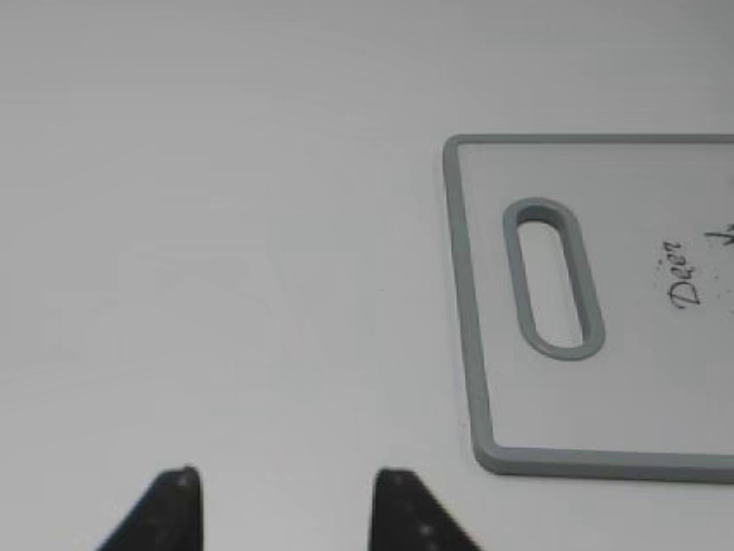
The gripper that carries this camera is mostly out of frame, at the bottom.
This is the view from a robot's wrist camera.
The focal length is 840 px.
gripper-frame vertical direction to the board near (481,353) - down
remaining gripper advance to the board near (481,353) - 271 mm
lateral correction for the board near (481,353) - right
